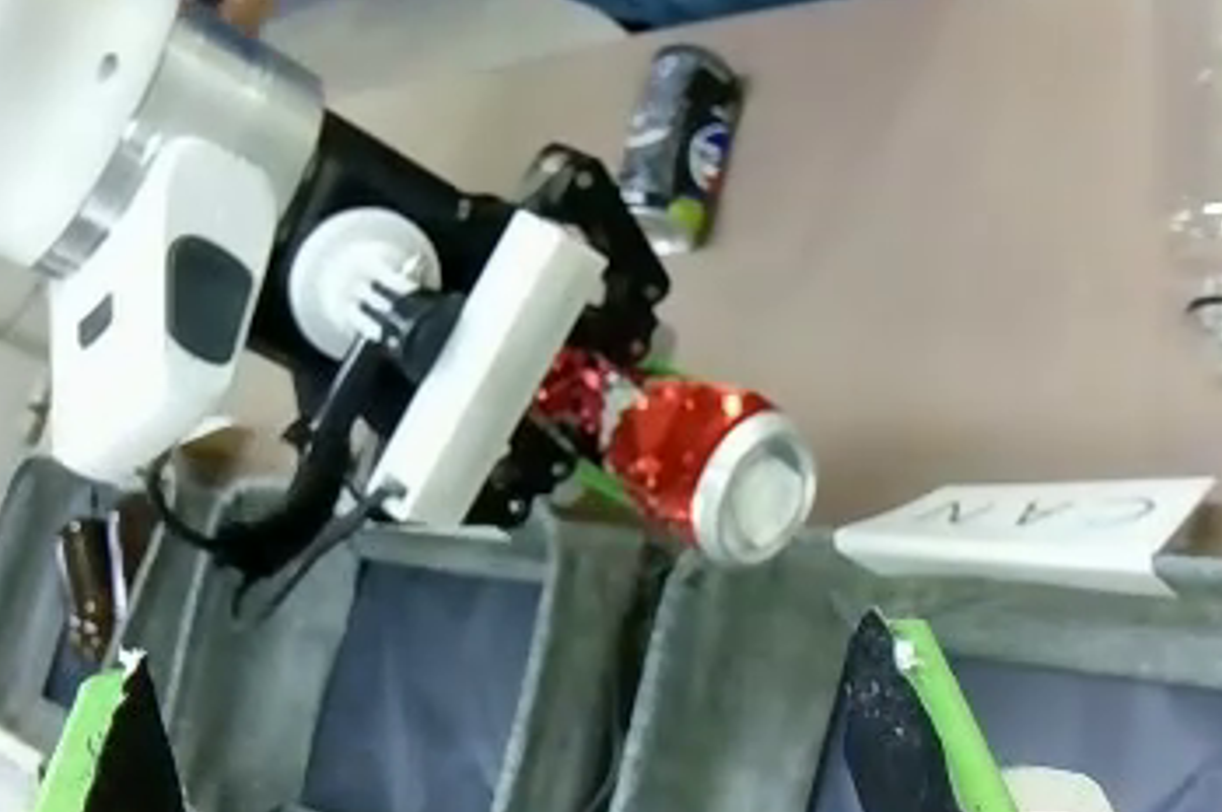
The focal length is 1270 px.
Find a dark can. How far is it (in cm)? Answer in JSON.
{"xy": [691, 92], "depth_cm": 71.0}
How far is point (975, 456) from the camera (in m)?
0.549
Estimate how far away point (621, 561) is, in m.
0.600
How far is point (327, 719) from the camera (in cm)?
76.1
